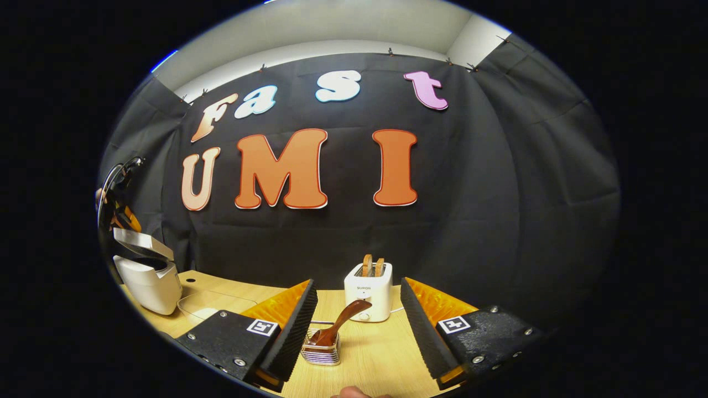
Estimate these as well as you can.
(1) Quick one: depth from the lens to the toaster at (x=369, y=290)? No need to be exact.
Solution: 40 cm
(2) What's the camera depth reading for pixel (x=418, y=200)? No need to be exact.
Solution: 62 cm
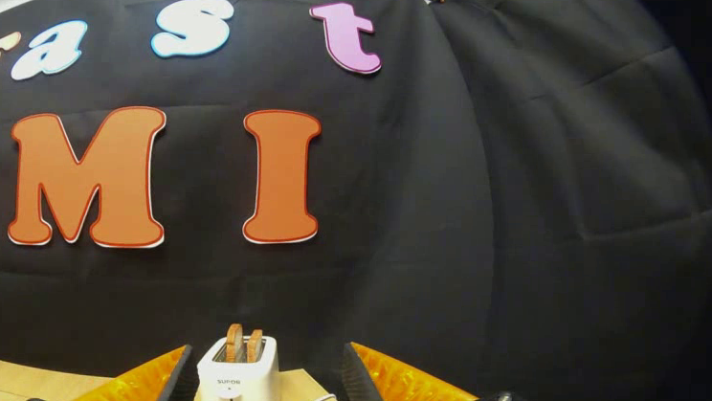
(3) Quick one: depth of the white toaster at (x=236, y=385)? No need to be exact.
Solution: 36 cm
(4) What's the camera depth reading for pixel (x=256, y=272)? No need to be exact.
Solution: 59 cm
